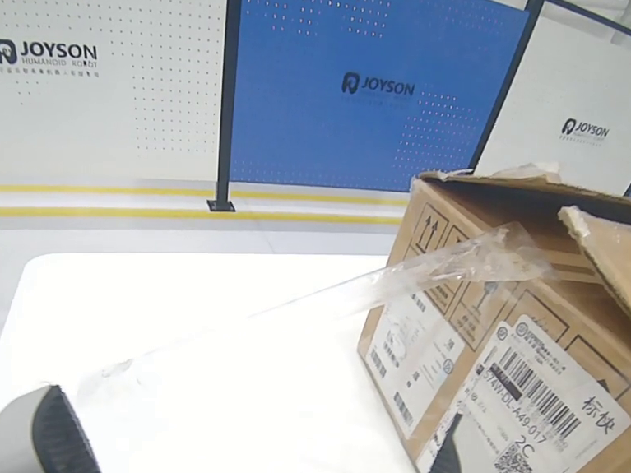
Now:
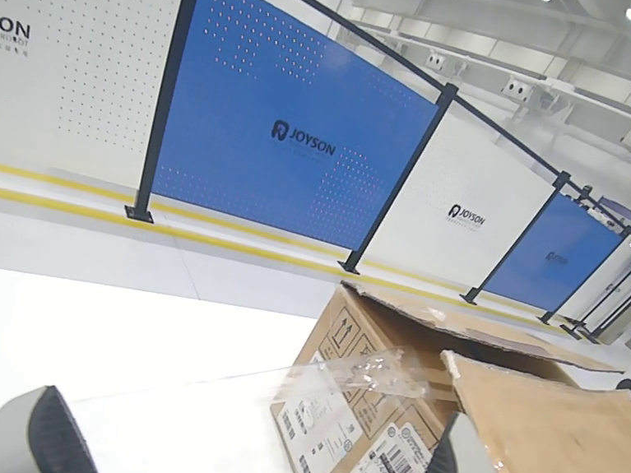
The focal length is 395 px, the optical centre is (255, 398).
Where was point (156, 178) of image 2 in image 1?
[232, 166]
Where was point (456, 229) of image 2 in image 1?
[574, 148]
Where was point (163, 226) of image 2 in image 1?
[245, 212]
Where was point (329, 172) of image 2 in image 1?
[413, 114]
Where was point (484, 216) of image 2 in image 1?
[607, 126]
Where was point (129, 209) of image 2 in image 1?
[211, 202]
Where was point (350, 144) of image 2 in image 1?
[432, 78]
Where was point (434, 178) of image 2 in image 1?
[539, 95]
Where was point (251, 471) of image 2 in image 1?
[338, 416]
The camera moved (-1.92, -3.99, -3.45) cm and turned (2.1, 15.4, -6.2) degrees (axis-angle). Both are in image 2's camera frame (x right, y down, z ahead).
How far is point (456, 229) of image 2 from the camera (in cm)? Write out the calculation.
Match in image 1: (574, 148)
Lens distortion: too large to triangulate
Depth ≈ 282.3 cm
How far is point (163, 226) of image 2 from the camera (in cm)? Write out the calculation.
Match in image 1: (245, 212)
Lens distortion: small
Corrected for the turn = (245, 212) rotated by (-2.1, -15.4, 6.2) degrees = (157, 217)
Shift in y = 217 − 226 = -9 px, too small to triangulate
Depth ≈ 213.8 cm
